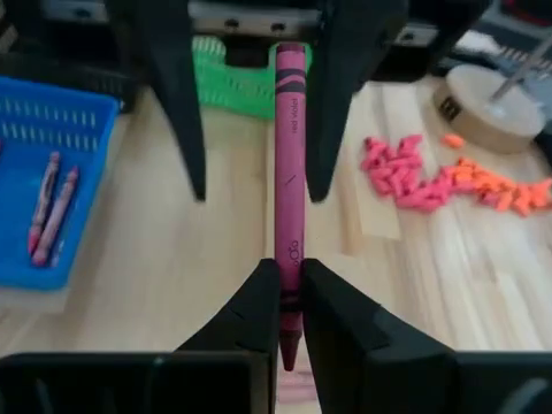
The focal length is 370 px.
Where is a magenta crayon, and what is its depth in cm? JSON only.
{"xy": [290, 185], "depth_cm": 9.8}
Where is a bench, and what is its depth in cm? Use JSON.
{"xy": [170, 246], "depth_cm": 29.4}
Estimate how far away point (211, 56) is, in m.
0.358
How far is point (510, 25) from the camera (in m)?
3.036
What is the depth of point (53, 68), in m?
0.307
